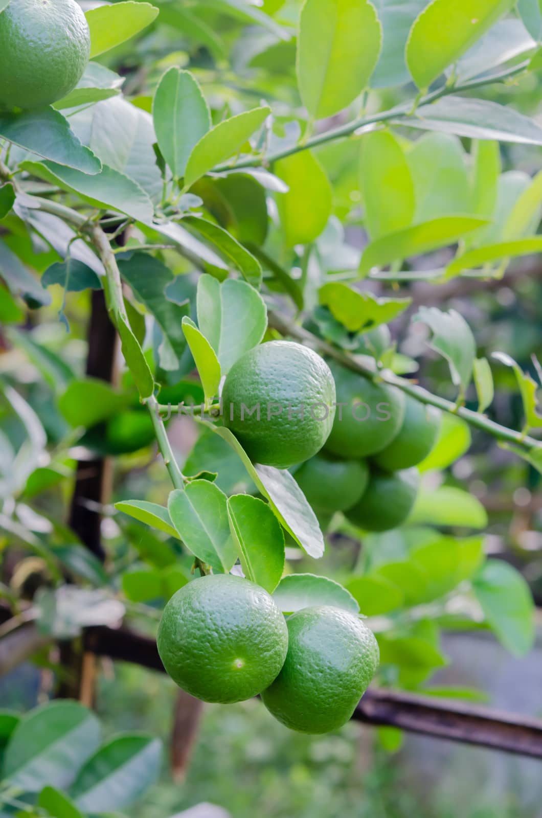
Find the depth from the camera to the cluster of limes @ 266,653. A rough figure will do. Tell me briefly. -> The cluster of limes @ 266,653 sits 384 mm from the camera.
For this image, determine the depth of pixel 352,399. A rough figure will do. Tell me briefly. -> Pixel 352,399 lies at roughly 558 mm from the camera.
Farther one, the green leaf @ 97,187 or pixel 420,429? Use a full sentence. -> Of the green leaf @ 97,187 and pixel 420,429, the one farther from the camera is pixel 420,429.
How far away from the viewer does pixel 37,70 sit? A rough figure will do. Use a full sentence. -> In this image, the depth of pixel 37,70 is roughly 395 mm.
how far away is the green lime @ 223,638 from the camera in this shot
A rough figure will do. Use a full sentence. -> Relative to the camera, the green lime @ 223,638 sits at a depth of 379 mm.
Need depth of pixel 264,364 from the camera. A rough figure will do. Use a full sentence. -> Relative to the camera, pixel 264,364 sits at a depth of 413 mm.
